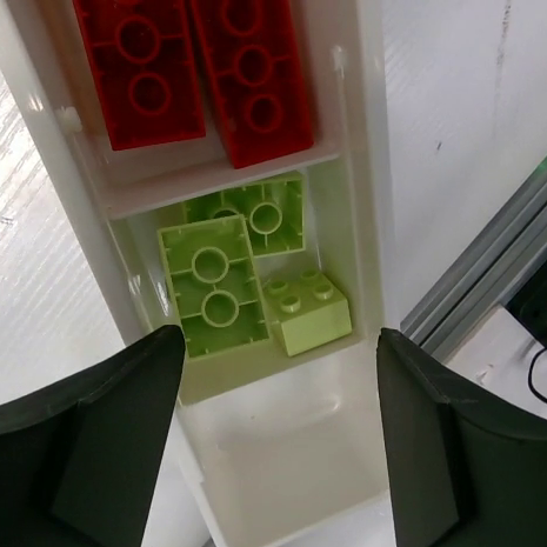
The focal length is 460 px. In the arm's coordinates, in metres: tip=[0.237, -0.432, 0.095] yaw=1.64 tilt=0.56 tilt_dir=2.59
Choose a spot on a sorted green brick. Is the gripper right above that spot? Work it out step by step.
Sorted green brick: pixel (213, 285)
Spot straight below the gripper: (245, 295)
Gap right in the image ≈ -0.012 m
Gap up in the image ≈ 0.006 m
Image right, in the arm's axes = (cos(yaw), sin(yaw)) = (cos(1.64), sin(1.64)) = (-0.069, 0.998)
Image up, in the arm's axes = (-sin(yaw), cos(yaw)) = (-0.998, -0.069)
Move = gap right × image right + gap up × image up = -0.012 × (-0.069, 0.998) + 0.006 × (-0.998, -0.069) = (-0.005, -0.012) m
New position = tip + move = (0.237, -0.432) + (-0.005, -0.012) = (0.232, -0.444) m
Length of the move = √((-0.005)² + (-0.012)²) = 0.013 m
Lined up (within 0.02 m)? 0.013 < 0.02, so yes
